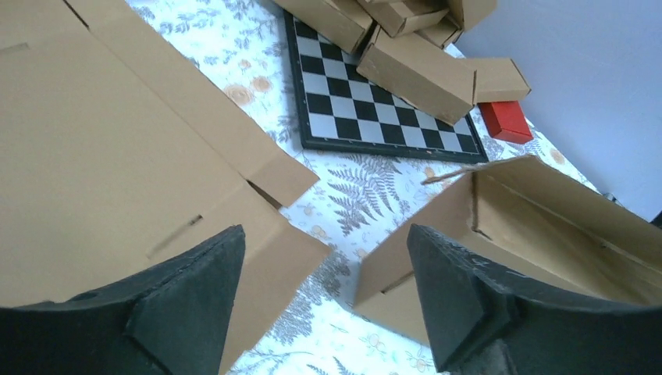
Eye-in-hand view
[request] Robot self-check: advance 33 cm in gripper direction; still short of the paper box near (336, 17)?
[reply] yep
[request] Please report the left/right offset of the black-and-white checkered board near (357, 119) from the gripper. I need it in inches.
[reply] About 1.4 in right, I think.
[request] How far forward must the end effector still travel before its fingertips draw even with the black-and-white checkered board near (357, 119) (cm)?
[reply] 29.0 cm or so.
